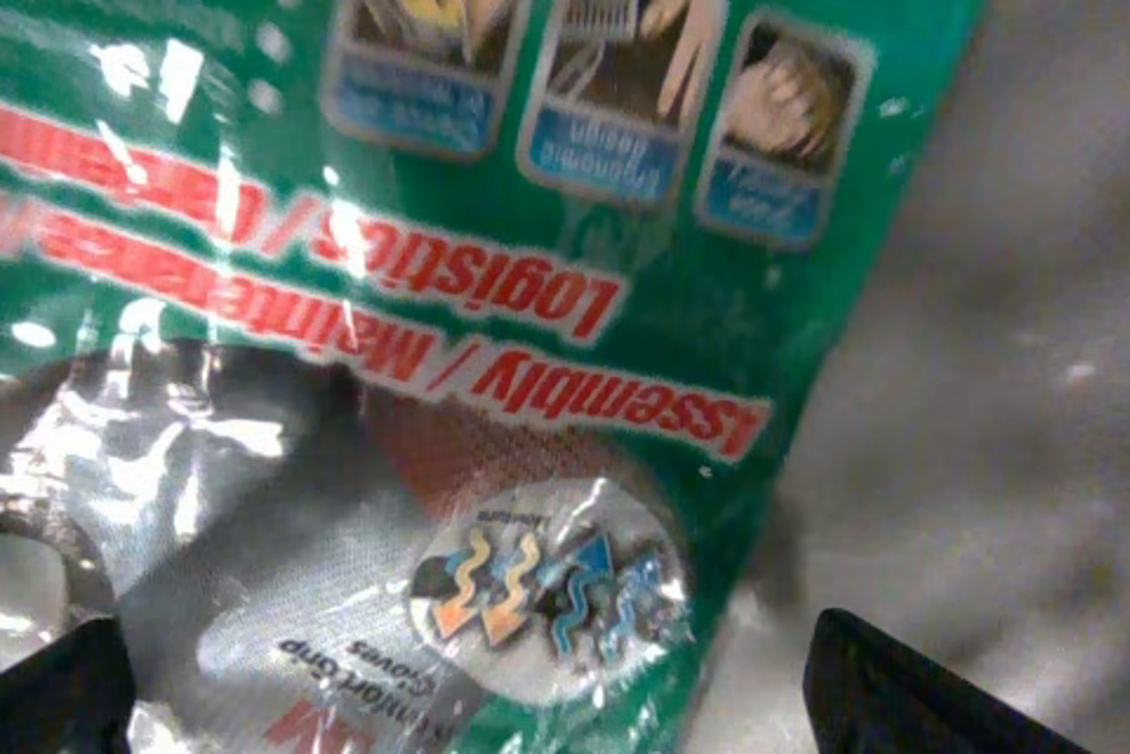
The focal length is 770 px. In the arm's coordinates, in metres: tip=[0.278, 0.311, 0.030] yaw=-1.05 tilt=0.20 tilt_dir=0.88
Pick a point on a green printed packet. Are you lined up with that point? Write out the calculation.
Green printed packet: at (509, 184)
Where the gripper would land: (466, 657)
Offset right in the picture ≈ 0.004 m
Offset up in the picture ≈ 0.058 m
Picture right, in the arm's axes = (cos(yaw), sin(yaw)) = (cos(-1.05), sin(-1.05)) = (0.498, -0.867)
Picture up, in the arm's axes = (-sin(yaw), cos(yaw)) = (0.867, 0.498)
Move = offset right · picture right + offset up · picture up = 0.004 · (0.498, -0.867) + 0.058 · (0.867, 0.498) = (0.052, 0.025) m
Target = tip + move = (0.278, 0.311) + (0.052, 0.025) = (0.330, 0.336) m
Length of the move = √(0.052² + 0.025²) = 0.058 m
Lined up (within 0.02 m)? 0.058 ≥ 0.02, so no
